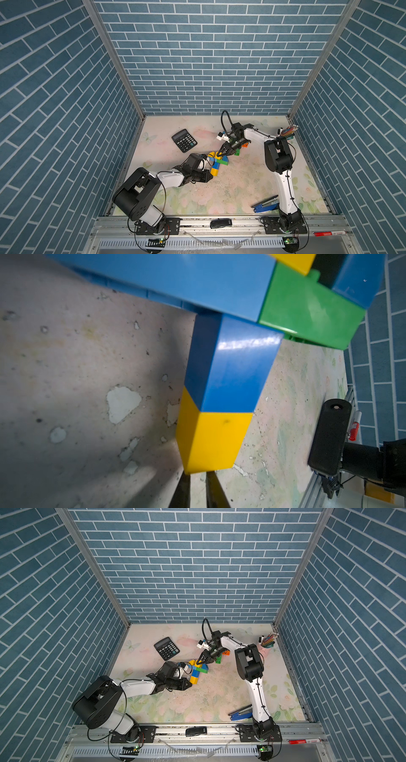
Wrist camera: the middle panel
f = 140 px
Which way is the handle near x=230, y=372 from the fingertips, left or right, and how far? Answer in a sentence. The arm's lateral step to align the jaws with the handle near x=230, y=372 is 0.014 meters right.
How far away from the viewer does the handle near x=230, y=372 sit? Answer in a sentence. As far as I can tell, the handle near x=230, y=372 is 0.064 meters from the camera.
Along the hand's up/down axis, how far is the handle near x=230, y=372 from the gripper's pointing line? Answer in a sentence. Aligning the fingers with the handle near x=230, y=372, as seen in the wrist camera, takes a vertical move of 0.066 meters up.
